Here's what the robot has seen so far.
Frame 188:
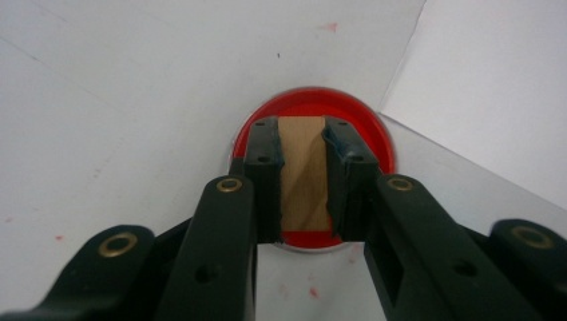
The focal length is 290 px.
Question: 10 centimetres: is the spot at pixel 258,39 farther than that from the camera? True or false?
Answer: True.

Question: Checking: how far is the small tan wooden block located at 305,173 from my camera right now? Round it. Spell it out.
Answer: Ten centimetres.

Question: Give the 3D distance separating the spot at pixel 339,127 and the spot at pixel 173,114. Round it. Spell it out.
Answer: Ten centimetres.

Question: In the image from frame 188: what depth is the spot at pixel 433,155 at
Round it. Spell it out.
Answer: Fifteen centimetres.

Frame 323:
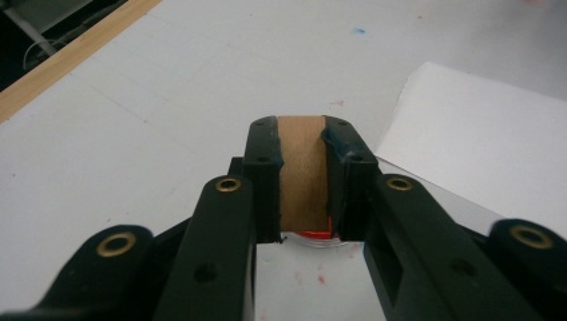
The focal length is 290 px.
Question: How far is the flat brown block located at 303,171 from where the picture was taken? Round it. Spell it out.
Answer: Ten centimetres.

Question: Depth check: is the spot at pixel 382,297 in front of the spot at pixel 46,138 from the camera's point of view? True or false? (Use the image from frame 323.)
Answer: True.

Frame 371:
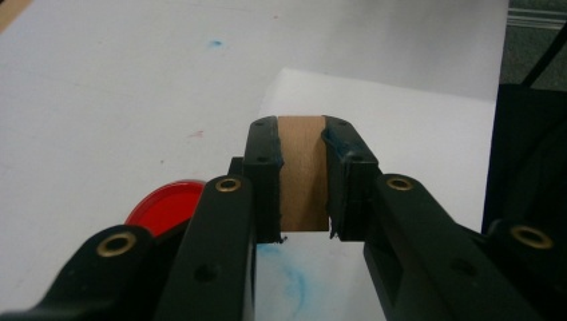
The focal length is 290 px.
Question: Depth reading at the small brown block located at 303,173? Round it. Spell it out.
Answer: Ten centimetres.

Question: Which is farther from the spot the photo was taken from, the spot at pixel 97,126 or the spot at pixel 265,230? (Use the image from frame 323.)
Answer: The spot at pixel 97,126.

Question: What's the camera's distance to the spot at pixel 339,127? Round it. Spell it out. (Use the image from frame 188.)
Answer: Ten centimetres.

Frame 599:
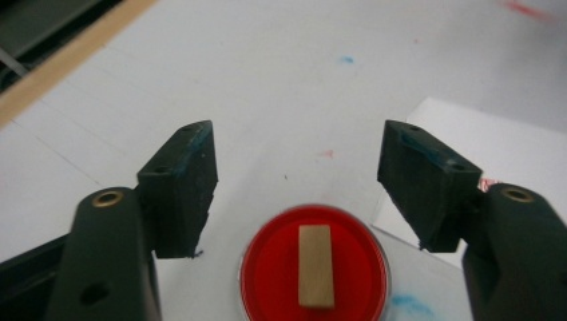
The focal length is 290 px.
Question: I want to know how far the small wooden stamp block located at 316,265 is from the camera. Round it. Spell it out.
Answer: Thirteen centimetres.

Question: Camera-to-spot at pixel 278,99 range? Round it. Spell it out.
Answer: Twenty-four centimetres.

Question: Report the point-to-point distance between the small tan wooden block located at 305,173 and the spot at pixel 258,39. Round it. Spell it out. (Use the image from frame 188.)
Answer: Ten centimetres.

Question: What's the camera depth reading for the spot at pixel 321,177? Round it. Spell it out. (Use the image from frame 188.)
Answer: Ten centimetres.

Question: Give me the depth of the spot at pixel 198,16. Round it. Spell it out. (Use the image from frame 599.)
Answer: Thirty-three centimetres.

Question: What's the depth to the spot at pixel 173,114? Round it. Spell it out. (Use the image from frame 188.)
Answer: Sixteen centimetres.

